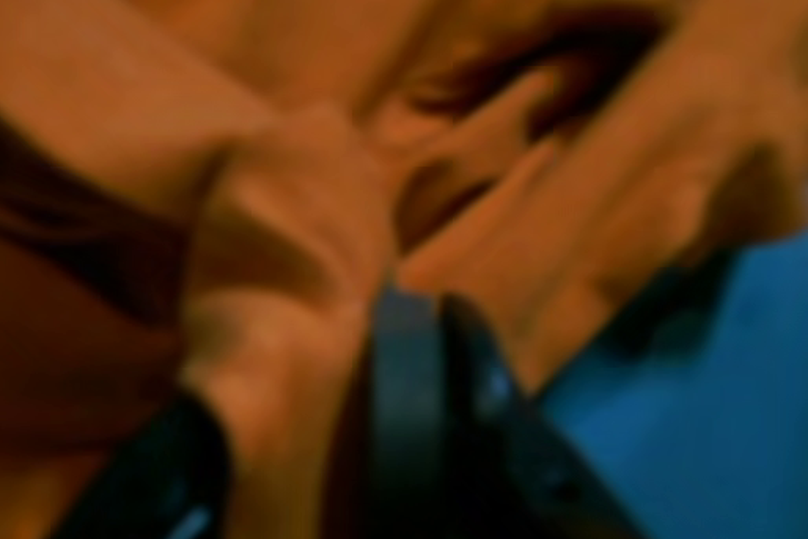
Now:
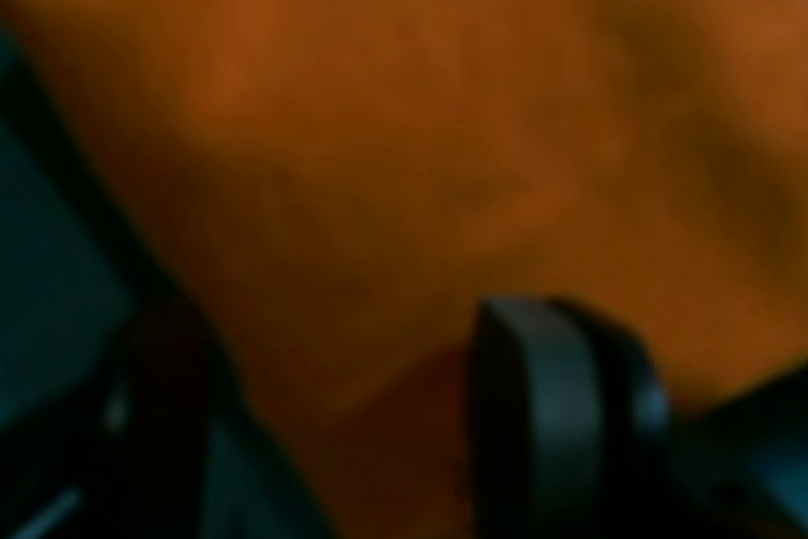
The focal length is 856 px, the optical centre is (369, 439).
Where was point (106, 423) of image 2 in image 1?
on the gripper
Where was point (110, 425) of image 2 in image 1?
on the gripper
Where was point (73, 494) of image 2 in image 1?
on the gripper
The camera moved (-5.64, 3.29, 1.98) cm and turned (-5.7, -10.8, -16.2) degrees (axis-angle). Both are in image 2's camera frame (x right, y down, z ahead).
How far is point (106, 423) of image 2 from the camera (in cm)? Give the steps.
Same point in image 1: it moves with the camera, so can't triangulate
Estimated depth ≈ 8.6 cm
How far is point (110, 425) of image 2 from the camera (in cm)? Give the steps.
Same point in image 1: it moves with the camera, so can't triangulate
Estimated depth ≈ 8.6 cm
